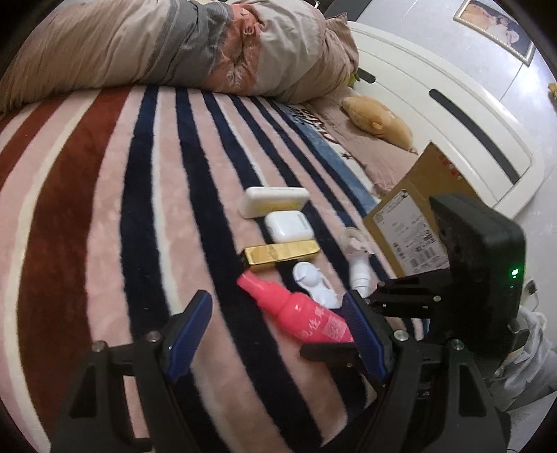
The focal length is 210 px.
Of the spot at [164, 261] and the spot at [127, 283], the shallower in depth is the spot at [127, 283].
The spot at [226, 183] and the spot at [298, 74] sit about 43.8cm from each other.
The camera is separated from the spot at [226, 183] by 24.1cm.
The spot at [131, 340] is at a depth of 10.4cm.
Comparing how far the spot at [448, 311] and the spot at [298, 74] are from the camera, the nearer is the spot at [448, 311].
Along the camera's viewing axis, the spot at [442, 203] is 11.2cm out.
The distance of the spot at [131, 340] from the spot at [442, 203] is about 22.9cm.
